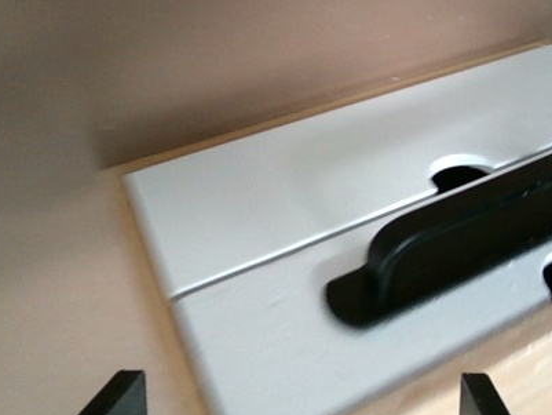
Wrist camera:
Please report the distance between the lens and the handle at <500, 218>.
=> approx. 22.8 centimeters
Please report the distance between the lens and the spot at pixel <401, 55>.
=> approx. 35.7 centimeters
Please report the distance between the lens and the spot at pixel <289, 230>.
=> approx. 27.0 centimeters
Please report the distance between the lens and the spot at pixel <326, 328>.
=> approx. 22.4 centimeters
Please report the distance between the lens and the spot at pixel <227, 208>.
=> approx. 28.8 centimeters
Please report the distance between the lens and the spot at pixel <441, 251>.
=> approx. 22.3 centimeters
